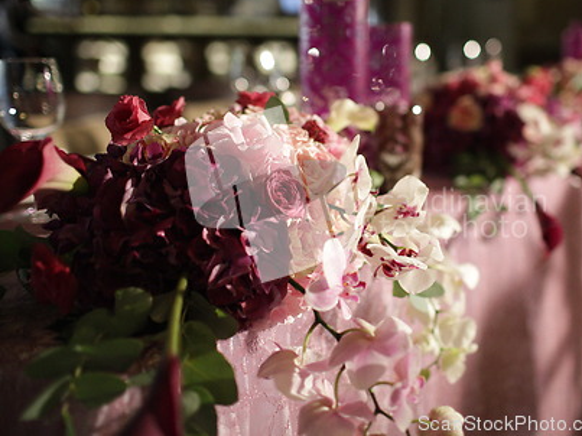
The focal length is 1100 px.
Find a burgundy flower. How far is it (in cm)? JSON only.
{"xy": [52, 279], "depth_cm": 93.7}
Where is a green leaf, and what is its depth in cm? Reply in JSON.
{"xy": [110, 354], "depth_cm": 89.4}
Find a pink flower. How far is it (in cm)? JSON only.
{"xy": [371, 350], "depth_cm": 93.5}
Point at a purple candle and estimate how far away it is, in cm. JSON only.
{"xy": [334, 51], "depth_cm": 145.0}
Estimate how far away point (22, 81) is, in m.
1.31
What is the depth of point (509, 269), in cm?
162.6
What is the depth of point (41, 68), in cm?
132.0
